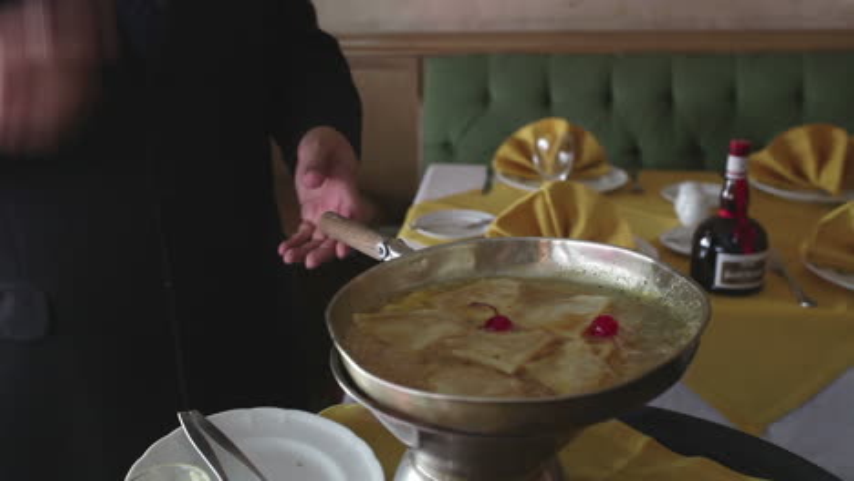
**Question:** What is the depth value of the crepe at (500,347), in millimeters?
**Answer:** Roughly 1048 mm

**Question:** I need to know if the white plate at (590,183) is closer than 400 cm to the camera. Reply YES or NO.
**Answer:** YES

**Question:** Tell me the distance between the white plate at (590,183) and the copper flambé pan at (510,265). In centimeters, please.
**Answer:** Roughly 90.5 cm

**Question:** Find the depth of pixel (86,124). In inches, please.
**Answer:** Roughly 55.6 in

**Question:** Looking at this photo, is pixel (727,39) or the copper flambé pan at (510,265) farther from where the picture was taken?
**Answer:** Pixel (727,39)

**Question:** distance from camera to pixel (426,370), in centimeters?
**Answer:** Roughly 103.2 cm

